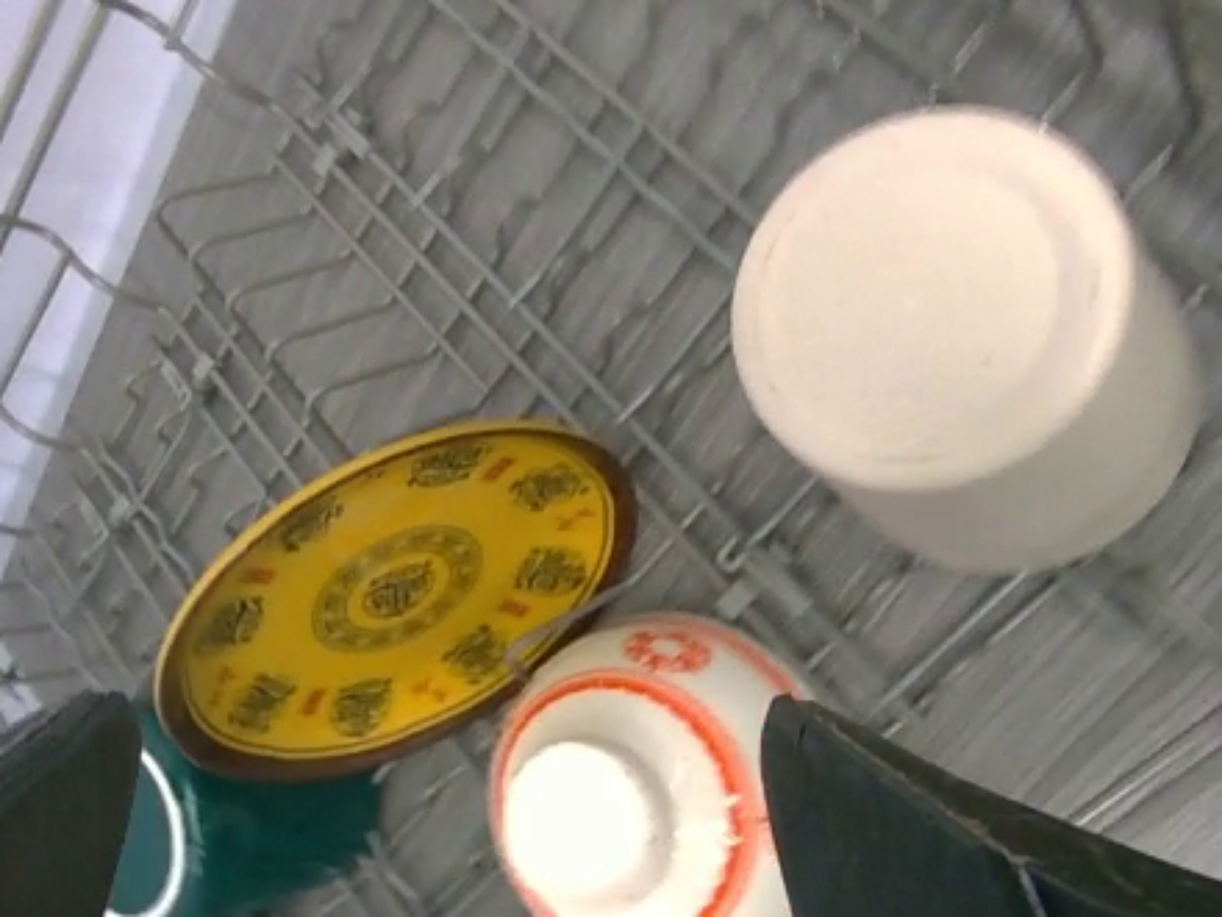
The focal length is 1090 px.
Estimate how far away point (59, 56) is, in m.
0.434
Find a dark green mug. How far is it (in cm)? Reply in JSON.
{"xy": [220, 848], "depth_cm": 35.7}
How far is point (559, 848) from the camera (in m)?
0.298
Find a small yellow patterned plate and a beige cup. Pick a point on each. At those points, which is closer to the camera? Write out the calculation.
Small yellow patterned plate: at (354, 621), depth ~ 32.8 cm
Beige cup: at (965, 348), depth ~ 16.6 cm
Compare the depths: 16.6 < 32.8
Closer to the camera: beige cup
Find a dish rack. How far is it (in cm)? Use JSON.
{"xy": [479, 162], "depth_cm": 38.1}
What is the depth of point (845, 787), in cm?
11.9
